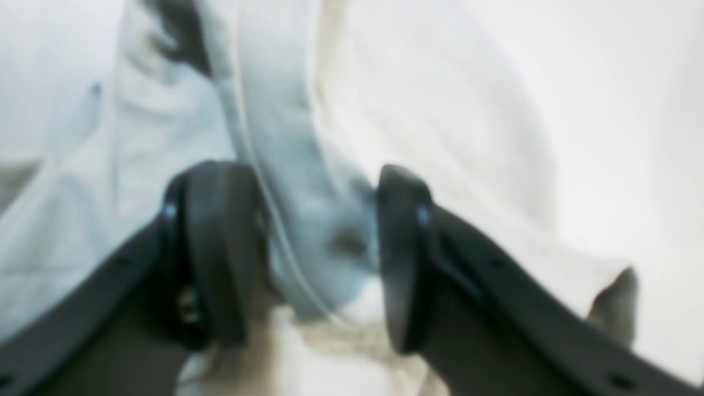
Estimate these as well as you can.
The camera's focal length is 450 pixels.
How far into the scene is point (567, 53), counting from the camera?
23.1cm
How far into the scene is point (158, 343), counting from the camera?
7.9cm
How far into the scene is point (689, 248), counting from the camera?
24.8cm
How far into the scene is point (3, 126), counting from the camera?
15.1cm
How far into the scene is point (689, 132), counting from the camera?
25.2cm
